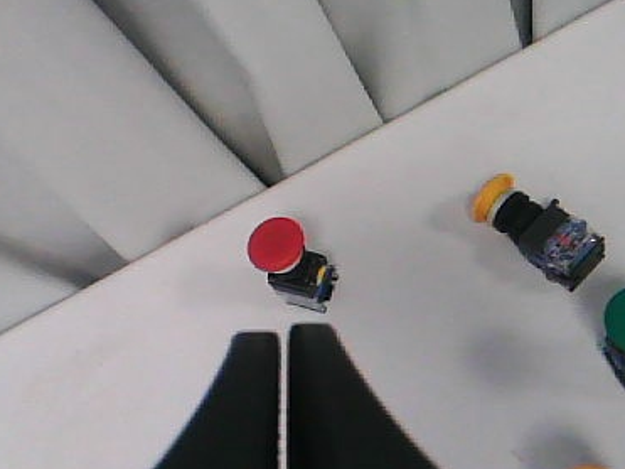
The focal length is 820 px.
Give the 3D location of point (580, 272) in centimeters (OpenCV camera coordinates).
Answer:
(16.3, 2.3, 50.9)

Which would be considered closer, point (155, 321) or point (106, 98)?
point (106, 98)

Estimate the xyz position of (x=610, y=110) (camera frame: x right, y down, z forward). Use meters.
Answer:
(0.205, -0.085, 0.566)

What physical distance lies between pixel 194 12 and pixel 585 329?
29.8 centimetres

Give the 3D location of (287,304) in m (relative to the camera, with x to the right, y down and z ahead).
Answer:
(-0.018, 0.049, 0.589)

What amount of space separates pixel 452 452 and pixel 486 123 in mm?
233

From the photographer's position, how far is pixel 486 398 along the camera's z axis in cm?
50.9

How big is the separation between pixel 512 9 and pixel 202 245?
29.1 cm

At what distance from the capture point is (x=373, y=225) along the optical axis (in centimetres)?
59.3

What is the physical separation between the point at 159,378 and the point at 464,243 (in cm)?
23.6

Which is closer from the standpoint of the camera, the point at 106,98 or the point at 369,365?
the point at 106,98

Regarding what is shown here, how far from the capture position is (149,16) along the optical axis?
483mm

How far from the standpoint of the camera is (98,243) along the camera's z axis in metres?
0.644

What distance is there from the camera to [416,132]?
0.615 metres

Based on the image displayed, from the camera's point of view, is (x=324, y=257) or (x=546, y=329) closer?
(x=546, y=329)

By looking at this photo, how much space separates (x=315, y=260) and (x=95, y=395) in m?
0.200

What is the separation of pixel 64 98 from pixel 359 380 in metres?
0.423

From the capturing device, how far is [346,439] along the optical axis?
8.5 cm

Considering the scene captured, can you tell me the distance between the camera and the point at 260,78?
52.2 cm

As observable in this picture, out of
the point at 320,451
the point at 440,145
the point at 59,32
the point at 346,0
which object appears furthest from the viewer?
the point at 440,145

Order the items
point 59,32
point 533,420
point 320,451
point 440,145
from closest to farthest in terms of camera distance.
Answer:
point 320,451
point 59,32
point 533,420
point 440,145

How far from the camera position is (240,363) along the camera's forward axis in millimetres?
107

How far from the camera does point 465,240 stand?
0.561 metres
